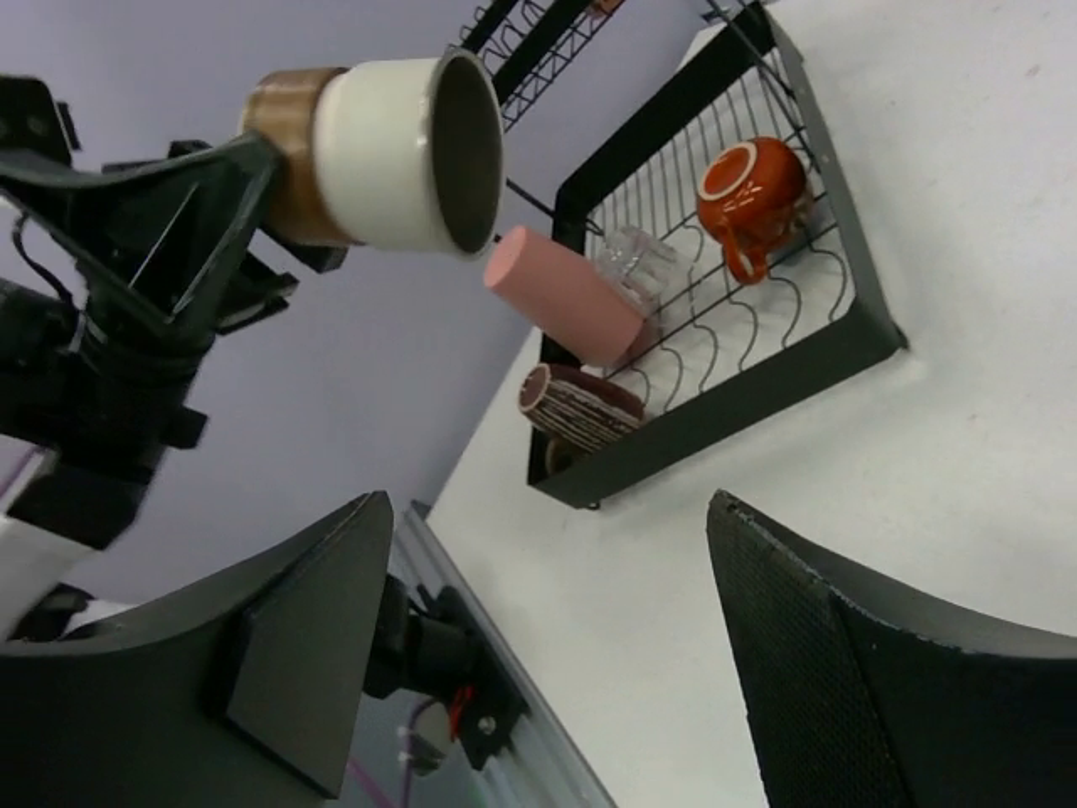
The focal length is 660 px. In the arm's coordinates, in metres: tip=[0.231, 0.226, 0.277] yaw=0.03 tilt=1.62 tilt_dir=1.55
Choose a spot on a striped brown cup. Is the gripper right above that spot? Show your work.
Striped brown cup: pixel (583, 404)
Spot straight below the gripper: (1037, 740)
Error right in the picture ≈ -0.163 m
Error up in the picture ≈ 0.256 m
Picture right, in the arm's axes = (cos(yaw), sin(yaw)) = (cos(0.03), sin(0.03)) = (1.000, 0.030)
Picture up, in the arm's axes = (-sin(yaw), cos(yaw)) = (-0.030, 1.000)
Move = error right × picture right + error up × picture up = -0.163 × (1.000, 0.030) + 0.256 × (-0.030, 1.000) = (-0.171, 0.251) m
New position = tip + move = (0.231, 0.226) + (-0.171, 0.251) = (0.060, 0.477) m
Distance to move = √((-0.171)² + 0.251²) = 0.304 m
Lined up (within 0.02 m)? 0.304 ≥ 0.02, so no
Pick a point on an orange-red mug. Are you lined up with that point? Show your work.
Orange-red mug: pixel (753, 187)
Spot straight below the gripper: (1037, 740)
Error right in the picture ≈ 0.011 m (as if seen from straight overhead; perspective puts the point's pixel left of the landing spot)
Error up in the picture ≈ 0.338 m
Picture right, in the arm's axes = (cos(yaw), sin(yaw)) = (cos(0.03), sin(0.03)) = (1.000, 0.030)
Picture up, in the arm's axes = (-sin(yaw), cos(yaw)) = (-0.030, 1.000)
Move = error right × picture right + error up × picture up = 0.011 × (1.000, 0.030) + 0.338 × (-0.030, 1.000) = (0.001, 0.338) m
New position = tip + move = (0.231, 0.226) + (0.001, 0.338) = (0.232, 0.564) m
Distance to move = √(0.001² + 0.338²) = 0.338 m
Lined up (within 0.02 m)? 0.338 ≥ 0.02, so no
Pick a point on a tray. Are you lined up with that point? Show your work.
Tray: pixel (843, 345)
Spot straight below the gripper: (1037, 740)
Error right in the picture ≈ 0.010 m (as if seen from straight overhead; perspective puts the point's pixel left of the landing spot)
Error up in the picture ≈ 0.202 m
Picture right, in the arm's axes = (cos(yaw), sin(yaw)) = (cos(0.03), sin(0.03)) = (1.000, 0.030)
Picture up, in the arm's axes = (-sin(yaw), cos(yaw)) = (-0.030, 1.000)
Move = error right × picture right + error up × picture up = 0.010 × (1.000, 0.030) + 0.202 × (-0.030, 1.000) = (0.004, 0.202) m
New position = tip + move = (0.231, 0.226) + (0.004, 0.202) = (0.235, 0.428) m
Distance to move = √(0.004² + 0.202²) = 0.202 m
Lined up (within 0.02 m)? 0.202 ≥ 0.02, so no
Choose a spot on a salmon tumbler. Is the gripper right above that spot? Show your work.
Salmon tumbler: pixel (566, 297)
Spot straight below the gripper: (1037, 740)
Error right in the picture ≈ -0.157 m
Error up in the picture ≈ 0.365 m
Picture right, in the arm's axes = (cos(yaw), sin(yaw)) = (cos(0.03), sin(0.03)) = (1.000, 0.030)
Picture up, in the arm's axes = (-sin(yaw), cos(yaw)) = (-0.030, 1.000)
Move = error right × picture right + error up × picture up = -0.157 × (1.000, 0.030) + 0.365 × (-0.030, 1.000) = (-0.168, 0.360) m
New position = tip + move = (0.231, 0.226) + (-0.168, 0.360) = (0.063, 0.586) m
Distance to move = √((-0.168)² + 0.360²) = 0.397 m
Lined up (within 0.02 m)? 0.397 ≥ 0.02, so no
